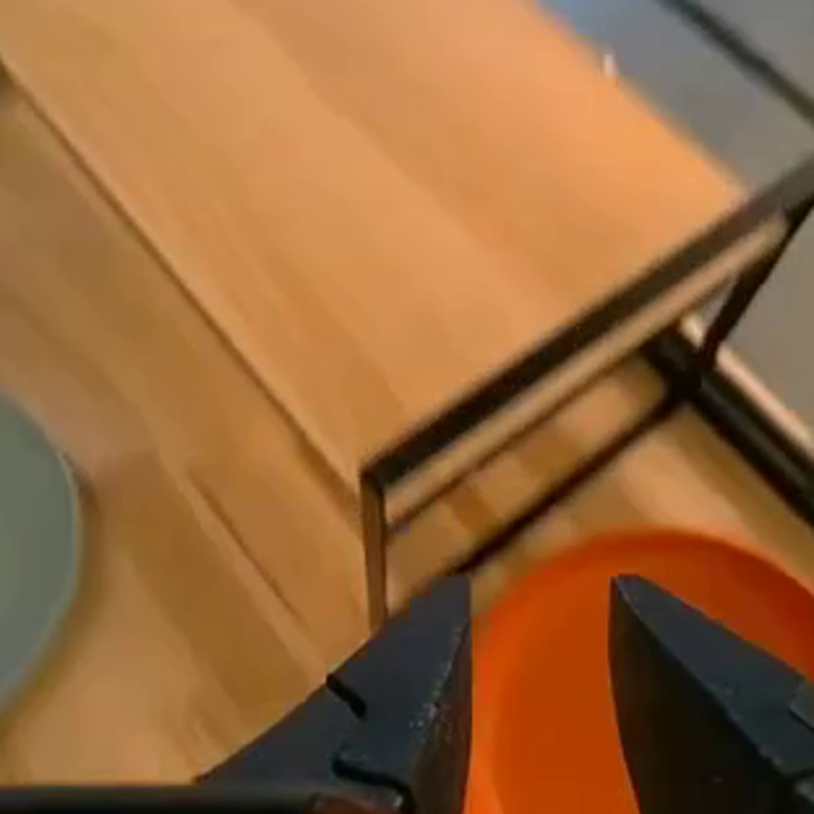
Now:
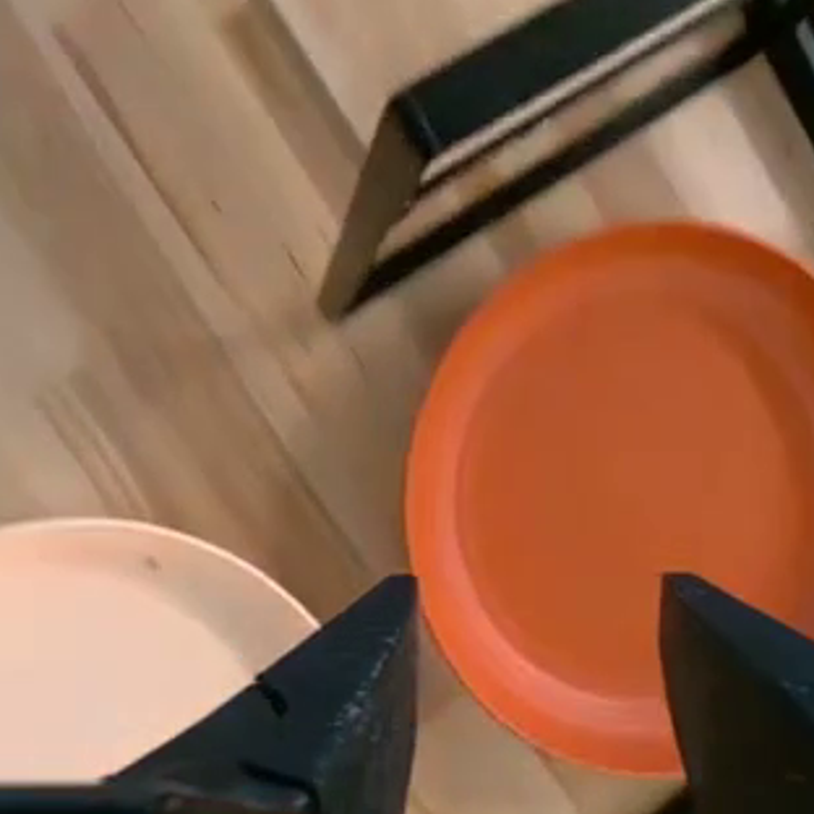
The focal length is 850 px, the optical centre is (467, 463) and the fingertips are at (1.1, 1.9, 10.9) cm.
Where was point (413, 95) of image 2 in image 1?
[375, 457]
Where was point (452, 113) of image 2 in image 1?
[401, 454]
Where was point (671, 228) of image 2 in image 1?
[633, 534]
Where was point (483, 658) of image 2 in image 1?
out of view
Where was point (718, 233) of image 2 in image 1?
[670, 532]
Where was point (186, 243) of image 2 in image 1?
[274, 602]
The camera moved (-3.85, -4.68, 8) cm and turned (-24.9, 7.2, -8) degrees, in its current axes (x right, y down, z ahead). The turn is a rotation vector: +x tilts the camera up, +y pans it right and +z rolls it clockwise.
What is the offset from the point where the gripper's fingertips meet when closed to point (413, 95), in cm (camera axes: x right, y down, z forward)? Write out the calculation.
Same point in image 1: (375, 457)
Lens distortion: small
Without the rotation = (375, 457) rotated by (24.9, -7.2, 8) degrees = (277, 33)
Shift in x = 277 - 413 = -136 px
Pixels from centre = 277 - 467 = -190 px
Depth = (focal length * move right - pixels from centre * move ahead) / shift = (850 * (-3.85) - (-190) * 8) / (-136) = (-3272.5 - (-1520)) / (-136) = -1752.5 / (-136) = 12.9 cm
Right of the camera = (x - centre x) * depth / focal length = (413 - 467) * 12.9 / 850 = -0.8 cm
Down from the camera = (y - centre y) * depth / focal length = (95 - 463) * 12.9 / 850 = -5.6 cm
Offset = (right, down, depth) - fingertips = (-0.8, -5.6, 12.9) - (1.1, 1.9, 10.9) = (-1.9, -7.5, 2.0) cm
Would the fingertips close on that exact spot? no
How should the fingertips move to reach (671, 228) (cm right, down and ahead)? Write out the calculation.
Same point in image 1: (633, 534)
Lens distortion: small
Without the rotation = (633, 534) rotated by (24.9, -7.2, 8) degrees = (544, 171)
Shift in x = 544 - 671 = -127 px
Pixels from centre = 544 - 467 = 77 px
Depth = (focal length * move right - pixels from centre * move ahead) / shift = (850 * (-3.85) - 77 * 8) / (-127) = (-3272.5 - 616) / (-127) = -3888.5 / (-127) = 30.6 cm
Right of the camera = (x - centre x) * depth / focal length = (671 - 467) * 30.6 / 850 = 7.3 cm
Down from the camera = (y - centre y) * depth / focal length = (228 - 463) * 30.6 / 850 = -8.5 cm
Offset = (right, down, depth) - fingertips = (7.3, -8.5, 30.6) - (1.1, 1.9, 10.9) = (6.2, -10.4, 19.7) cm
Would the fingertips close on that exact spot? no
